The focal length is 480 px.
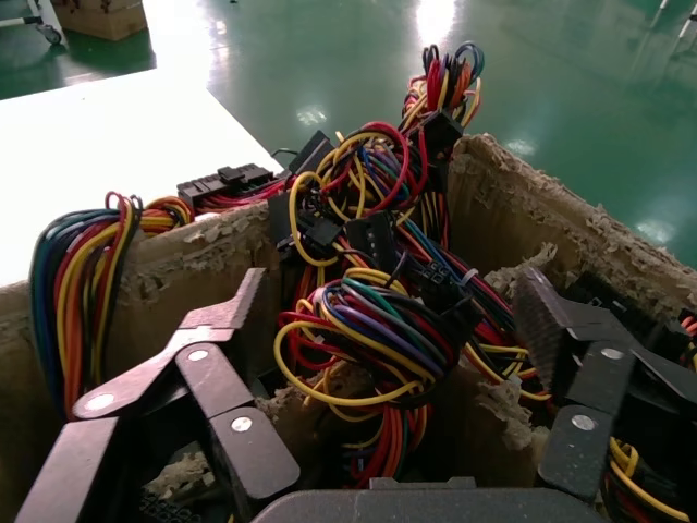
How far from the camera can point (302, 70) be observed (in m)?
2.275

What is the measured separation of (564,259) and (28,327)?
24.0cm

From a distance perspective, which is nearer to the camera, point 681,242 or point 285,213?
point 285,213

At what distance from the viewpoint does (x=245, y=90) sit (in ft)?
6.921

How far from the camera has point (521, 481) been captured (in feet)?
0.594

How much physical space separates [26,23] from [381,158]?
283.4 centimetres

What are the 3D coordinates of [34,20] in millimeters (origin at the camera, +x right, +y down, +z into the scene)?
(-1493, -1148, 2286)

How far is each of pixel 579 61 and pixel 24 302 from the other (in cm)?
293.5

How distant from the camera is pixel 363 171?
0.604 ft

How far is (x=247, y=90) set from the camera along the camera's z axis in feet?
6.925

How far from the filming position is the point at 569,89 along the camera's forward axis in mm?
2307

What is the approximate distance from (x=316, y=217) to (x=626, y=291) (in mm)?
149

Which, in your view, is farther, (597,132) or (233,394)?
(597,132)

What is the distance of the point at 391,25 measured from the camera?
106.67 inches

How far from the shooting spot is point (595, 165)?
1.888 meters

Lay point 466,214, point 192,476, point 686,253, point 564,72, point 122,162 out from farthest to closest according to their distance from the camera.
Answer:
1. point 564,72
2. point 686,253
3. point 122,162
4. point 466,214
5. point 192,476

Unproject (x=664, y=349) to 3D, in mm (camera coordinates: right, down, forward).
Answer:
(114, 32, 167)

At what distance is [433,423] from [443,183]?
0.115 m

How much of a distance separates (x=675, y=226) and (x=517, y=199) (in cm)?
176.9

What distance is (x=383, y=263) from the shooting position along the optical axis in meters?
0.174

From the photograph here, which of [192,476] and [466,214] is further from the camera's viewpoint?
[466,214]

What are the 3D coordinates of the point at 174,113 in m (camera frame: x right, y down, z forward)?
(-0.268, -0.228, 0.740)

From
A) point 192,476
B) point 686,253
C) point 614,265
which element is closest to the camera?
point 192,476
